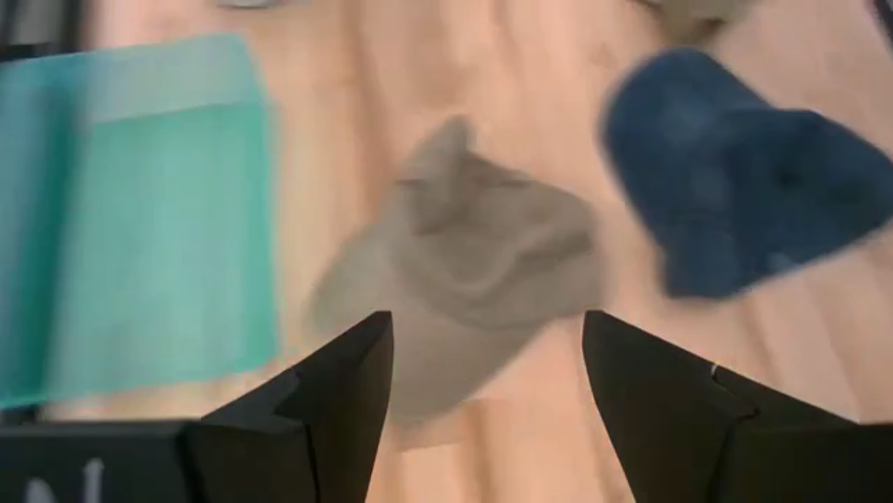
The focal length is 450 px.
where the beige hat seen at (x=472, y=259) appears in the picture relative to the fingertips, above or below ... above
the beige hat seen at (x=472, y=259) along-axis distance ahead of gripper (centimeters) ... 20.1
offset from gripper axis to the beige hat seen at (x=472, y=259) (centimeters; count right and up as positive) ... [0.4, -5.4]
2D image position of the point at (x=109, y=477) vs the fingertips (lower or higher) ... lower
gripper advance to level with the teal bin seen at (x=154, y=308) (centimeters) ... 20.5
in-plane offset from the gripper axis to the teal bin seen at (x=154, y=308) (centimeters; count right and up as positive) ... [-23.3, -9.6]
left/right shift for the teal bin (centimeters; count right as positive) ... -23.3
